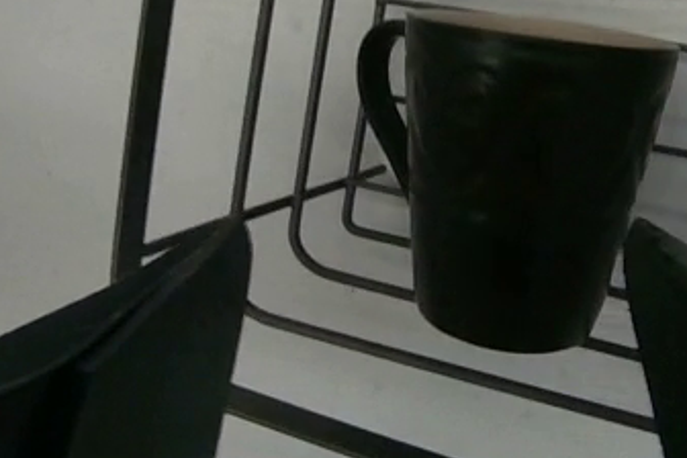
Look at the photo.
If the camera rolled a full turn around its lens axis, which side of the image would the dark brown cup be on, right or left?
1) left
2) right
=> 2
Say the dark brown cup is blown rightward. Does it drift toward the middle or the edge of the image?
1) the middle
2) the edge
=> 2
